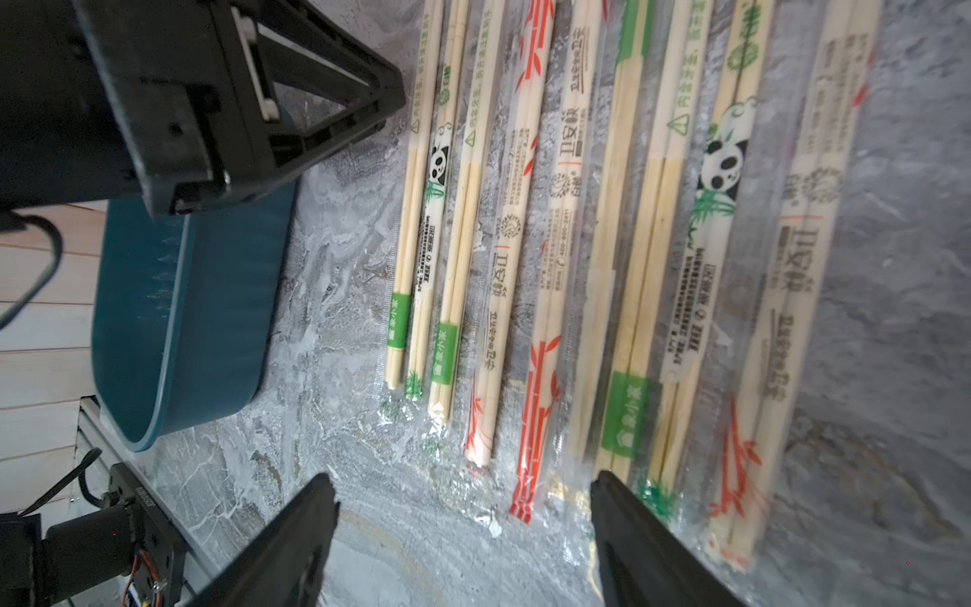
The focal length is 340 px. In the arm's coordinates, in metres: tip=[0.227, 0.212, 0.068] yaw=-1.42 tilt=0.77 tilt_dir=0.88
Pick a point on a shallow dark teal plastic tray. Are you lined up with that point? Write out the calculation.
Shallow dark teal plastic tray: pixel (190, 272)
Where the gripper would land if lowered straight down: (538, 442)
Gap right in the picture ≈ -0.181 m
Gap up in the picture ≈ 0.071 m
Picture right, in the arm's axes = (cos(yaw), sin(yaw)) = (cos(-1.42), sin(-1.42)) = (0.150, -0.989)
Picture up, in the arm's axes = (-sin(yaw), cos(yaw)) = (0.989, 0.150)
Move = gap right · picture right + gap up · picture up = -0.181 · (0.150, -0.989) + 0.071 · (0.989, 0.150) = (0.043, 0.190) m
Goal = tip + move = (0.227, 0.212) + (0.043, 0.190) = (0.270, 0.402) m
Distance to move = √(0.043² + 0.190²) = 0.195 m
Lined up (within 0.02 m)? 0.195 ≥ 0.02, so no
